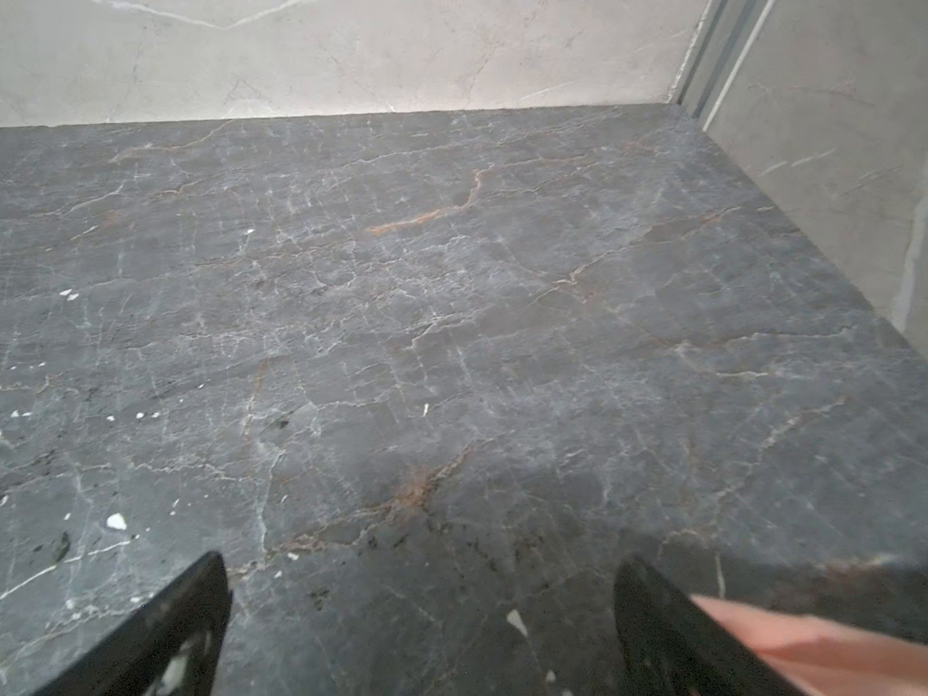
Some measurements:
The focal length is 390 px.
I want to know how far the peach cloth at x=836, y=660 is from the camera.

10.0 cm from the camera.

Is the peach cloth to your left, gripper-wise? (Y/N)

N

How far up or down in the gripper frame must the TCP shift to be aligned with the peach cloth?

Estimate: 2.4 cm down.

